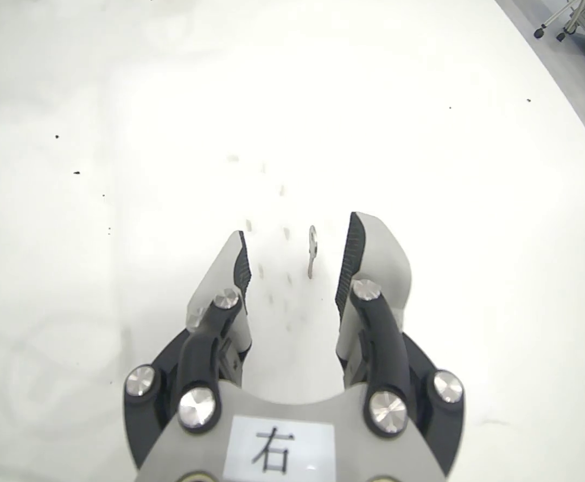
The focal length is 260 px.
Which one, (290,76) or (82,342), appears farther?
(290,76)

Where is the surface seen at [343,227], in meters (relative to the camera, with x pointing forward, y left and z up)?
(0.176, -0.034, 0.011)

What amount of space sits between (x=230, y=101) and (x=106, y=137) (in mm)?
91

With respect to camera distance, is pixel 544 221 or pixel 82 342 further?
pixel 544 221

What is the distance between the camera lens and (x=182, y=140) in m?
0.171

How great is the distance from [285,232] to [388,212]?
3.01 inches

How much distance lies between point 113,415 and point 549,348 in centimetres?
28.6

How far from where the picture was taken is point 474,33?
0.269 metres

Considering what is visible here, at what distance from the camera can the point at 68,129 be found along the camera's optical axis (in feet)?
0.519

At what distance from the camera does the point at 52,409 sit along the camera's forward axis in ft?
0.394

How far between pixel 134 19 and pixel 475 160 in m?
0.314

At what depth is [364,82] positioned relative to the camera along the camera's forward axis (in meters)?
0.216

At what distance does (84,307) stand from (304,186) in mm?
152

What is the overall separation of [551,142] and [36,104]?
45.0 centimetres

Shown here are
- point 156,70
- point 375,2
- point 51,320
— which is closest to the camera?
point 51,320

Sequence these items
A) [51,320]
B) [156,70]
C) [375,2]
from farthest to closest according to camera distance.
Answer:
[375,2]
[156,70]
[51,320]

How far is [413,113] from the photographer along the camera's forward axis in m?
0.218

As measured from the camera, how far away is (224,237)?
0.519 feet

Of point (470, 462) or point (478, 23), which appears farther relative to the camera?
point (478, 23)

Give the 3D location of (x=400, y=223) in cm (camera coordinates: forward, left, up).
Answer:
(18.6, -7.7, 1.4)

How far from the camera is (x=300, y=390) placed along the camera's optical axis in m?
0.146

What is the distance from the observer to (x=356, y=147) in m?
0.196

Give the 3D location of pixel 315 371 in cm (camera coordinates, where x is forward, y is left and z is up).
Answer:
(15.0, -1.3, -7.3)
